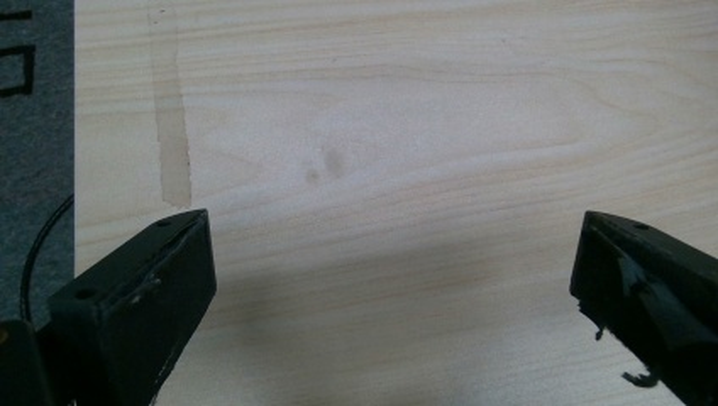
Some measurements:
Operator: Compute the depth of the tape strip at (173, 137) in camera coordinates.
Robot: approximately 4.9 inches
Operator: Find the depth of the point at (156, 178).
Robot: approximately 4.8 inches
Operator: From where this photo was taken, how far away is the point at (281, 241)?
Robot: approximately 4.7 inches
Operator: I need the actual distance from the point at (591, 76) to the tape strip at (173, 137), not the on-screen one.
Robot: approximately 6.1 inches
